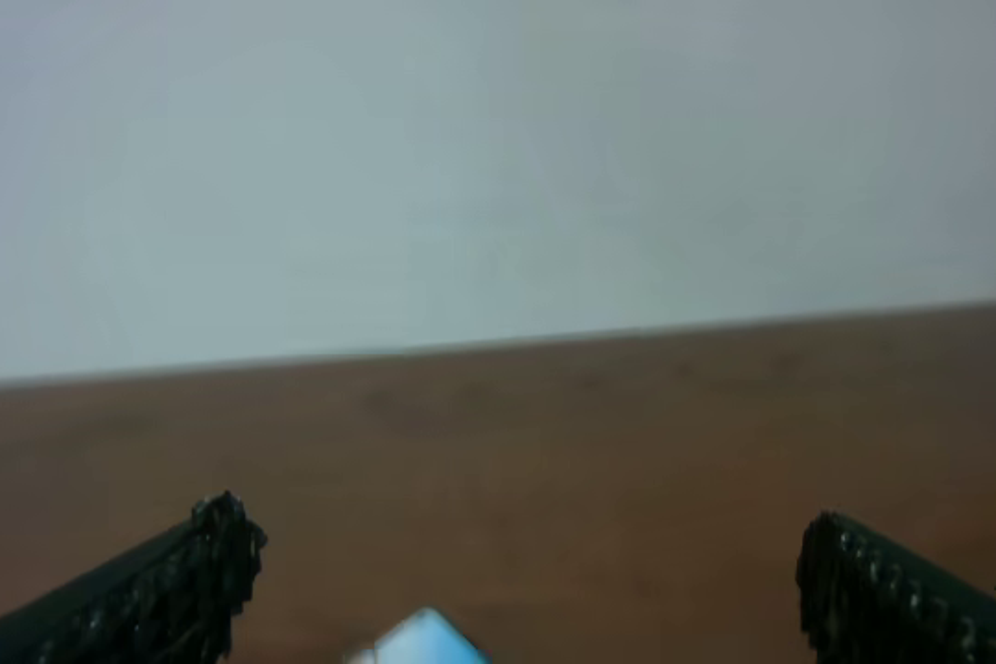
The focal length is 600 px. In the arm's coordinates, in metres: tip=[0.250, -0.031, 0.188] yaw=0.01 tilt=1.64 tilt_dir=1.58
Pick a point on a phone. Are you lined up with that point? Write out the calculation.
Phone: pixel (425, 640)
Where the gripper would land if lowered vertically: below the picture
Offset right in the picture ≈ -0.051 m
Offset up in the picture ≈ 0.139 m
Picture right, in the arm's axes = (cos(yaw), sin(yaw)) = (cos(0.01), sin(0.01)) = (1.000, 0.010)
Picture up, in the arm's axes = (-sin(yaw), cos(yaw)) = (-0.010, 1.000)
Move = offset right × picture right + offset up × picture up = -0.051 × (1.000, 0.010) + 0.139 × (-0.010, 1.000) = (-0.052, 0.138) m
Goal = tip + move = (0.250, -0.031) + (-0.052, 0.138) = (0.198, 0.107) m
Distance to move = √((-0.052)² + 0.138²) = 0.147 m
Lined up (within 0.02 m)? 0.147 ≥ 0.02, so no
